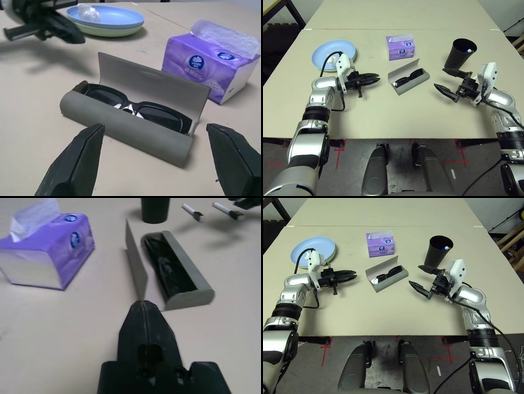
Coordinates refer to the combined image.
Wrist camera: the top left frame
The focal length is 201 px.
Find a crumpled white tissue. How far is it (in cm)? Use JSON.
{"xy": [87, 11], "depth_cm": 44.1}
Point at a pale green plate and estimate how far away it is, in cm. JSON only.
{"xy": [108, 32], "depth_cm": 43.5}
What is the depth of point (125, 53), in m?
0.40
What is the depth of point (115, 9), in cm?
56.5
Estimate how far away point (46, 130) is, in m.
0.22
